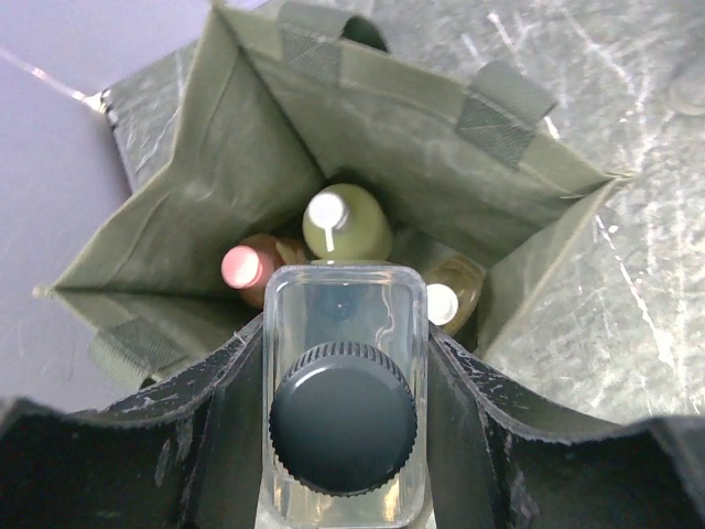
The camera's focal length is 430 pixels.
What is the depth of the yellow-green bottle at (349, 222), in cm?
41.5
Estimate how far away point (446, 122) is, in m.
0.239
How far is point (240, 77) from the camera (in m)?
0.279
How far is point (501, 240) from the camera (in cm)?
34.6
